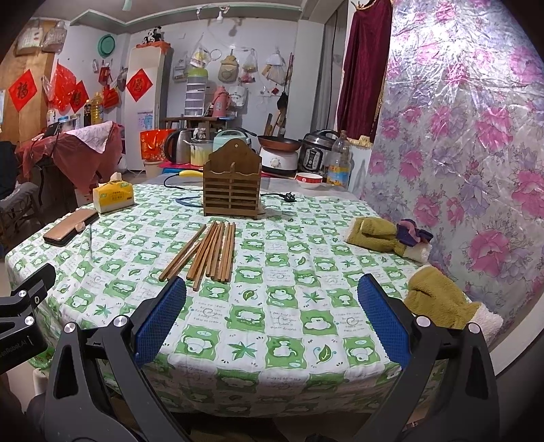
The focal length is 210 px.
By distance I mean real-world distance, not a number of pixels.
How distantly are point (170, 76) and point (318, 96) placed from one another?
6.371 feet

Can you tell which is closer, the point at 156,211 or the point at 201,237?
the point at 201,237

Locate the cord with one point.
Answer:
(289, 197)

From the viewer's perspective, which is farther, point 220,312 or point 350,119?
point 350,119

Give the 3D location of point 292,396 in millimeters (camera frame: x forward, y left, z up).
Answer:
(164, -22, -194)

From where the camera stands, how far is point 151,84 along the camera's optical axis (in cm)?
183.6

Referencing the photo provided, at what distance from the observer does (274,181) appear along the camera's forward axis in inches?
39.99

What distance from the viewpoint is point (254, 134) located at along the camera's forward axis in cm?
112.8

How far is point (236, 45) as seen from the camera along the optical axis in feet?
6.405

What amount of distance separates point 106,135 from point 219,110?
124.8 cm

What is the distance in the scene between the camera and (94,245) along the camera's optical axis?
0.303 m

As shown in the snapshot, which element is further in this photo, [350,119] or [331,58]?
[331,58]

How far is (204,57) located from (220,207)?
8.543 feet

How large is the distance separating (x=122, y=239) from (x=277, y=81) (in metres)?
2.553

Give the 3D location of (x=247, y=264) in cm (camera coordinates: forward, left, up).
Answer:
(34.9, 4.2, -8.0)

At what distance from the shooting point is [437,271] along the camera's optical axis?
263 mm

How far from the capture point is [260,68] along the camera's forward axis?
2113 millimetres

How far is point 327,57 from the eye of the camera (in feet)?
6.266
